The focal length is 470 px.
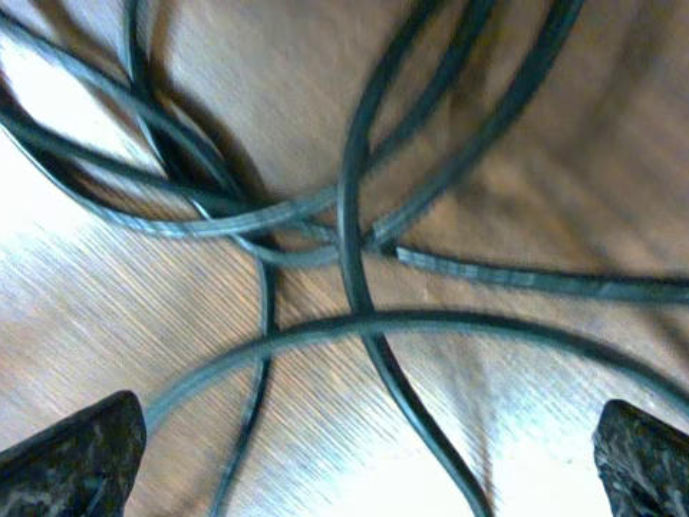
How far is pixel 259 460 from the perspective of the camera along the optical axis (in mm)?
168

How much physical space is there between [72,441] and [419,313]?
0.091 m

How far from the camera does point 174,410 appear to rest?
0.568ft

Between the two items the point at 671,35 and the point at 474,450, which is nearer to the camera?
the point at 671,35

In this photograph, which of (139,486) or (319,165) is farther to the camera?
(139,486)

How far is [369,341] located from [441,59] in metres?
0.082

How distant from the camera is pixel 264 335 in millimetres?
154

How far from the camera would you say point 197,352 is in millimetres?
164

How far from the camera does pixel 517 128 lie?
0.119 metres

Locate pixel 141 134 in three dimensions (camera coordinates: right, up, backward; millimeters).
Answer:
(-64, 39, -150)

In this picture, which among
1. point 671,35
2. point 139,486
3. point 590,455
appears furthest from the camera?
point 139,486

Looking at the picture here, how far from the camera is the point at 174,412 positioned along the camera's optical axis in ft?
0.569

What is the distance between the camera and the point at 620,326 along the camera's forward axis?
0.123 metres

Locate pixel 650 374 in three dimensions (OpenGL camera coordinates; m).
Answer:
(0.085, -0.032, -0.123)

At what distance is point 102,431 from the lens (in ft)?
0.276

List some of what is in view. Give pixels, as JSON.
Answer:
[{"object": "crossing cables", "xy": [346, 216]}]

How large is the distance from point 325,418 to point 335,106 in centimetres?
9.9

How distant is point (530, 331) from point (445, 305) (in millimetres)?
25
